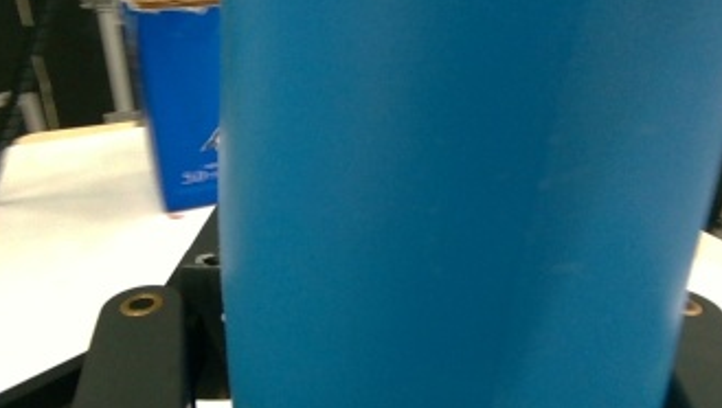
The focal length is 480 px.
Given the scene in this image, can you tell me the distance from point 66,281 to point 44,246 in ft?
0.18

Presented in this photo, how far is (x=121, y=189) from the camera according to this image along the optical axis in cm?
42.5

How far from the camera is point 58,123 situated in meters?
1.54

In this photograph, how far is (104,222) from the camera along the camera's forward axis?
376 mm

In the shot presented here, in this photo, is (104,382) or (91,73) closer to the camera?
(104,382)

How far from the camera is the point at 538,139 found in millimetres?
46

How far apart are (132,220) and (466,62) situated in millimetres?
394

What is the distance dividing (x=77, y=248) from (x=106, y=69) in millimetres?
1404

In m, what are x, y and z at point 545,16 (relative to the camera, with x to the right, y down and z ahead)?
(0.016, -0.016, 0.042)

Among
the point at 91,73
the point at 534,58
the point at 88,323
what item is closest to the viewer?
the point at 534,58

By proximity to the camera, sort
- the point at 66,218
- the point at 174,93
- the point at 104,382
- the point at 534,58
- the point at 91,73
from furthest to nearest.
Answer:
the point at 91,73
the point at 66,218
the point at 174,93
the point at 104,382
the point at 534,58

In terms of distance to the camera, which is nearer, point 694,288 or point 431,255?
point 431,255

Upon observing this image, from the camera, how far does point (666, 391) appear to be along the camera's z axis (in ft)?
0.23

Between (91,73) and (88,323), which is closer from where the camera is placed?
(88,323)

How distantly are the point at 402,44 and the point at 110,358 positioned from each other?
6.0 cm

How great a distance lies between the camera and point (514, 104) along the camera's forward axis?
0.146 ft

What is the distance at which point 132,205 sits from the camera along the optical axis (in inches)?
15.88

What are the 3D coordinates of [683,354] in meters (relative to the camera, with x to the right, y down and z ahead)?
(0.048, 0.022, 0.074)

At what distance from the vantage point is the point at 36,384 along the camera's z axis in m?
0.07

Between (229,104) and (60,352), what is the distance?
0.27 m

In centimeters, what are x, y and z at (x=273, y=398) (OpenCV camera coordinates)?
(-1.2, 2.6, 6.4)

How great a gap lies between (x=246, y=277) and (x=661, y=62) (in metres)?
0.05

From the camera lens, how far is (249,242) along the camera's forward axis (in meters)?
0.06
